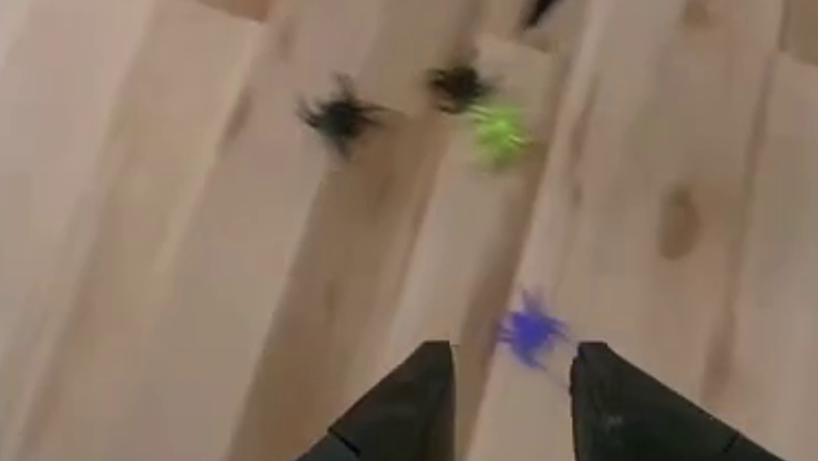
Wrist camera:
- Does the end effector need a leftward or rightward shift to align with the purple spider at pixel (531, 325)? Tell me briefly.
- Should be right.
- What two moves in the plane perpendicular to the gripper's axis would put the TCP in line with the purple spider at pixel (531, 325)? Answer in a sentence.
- Move 2.1 cm right and 7.2 cm down.
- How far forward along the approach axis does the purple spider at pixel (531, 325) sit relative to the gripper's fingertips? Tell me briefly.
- About 17.0 cm.
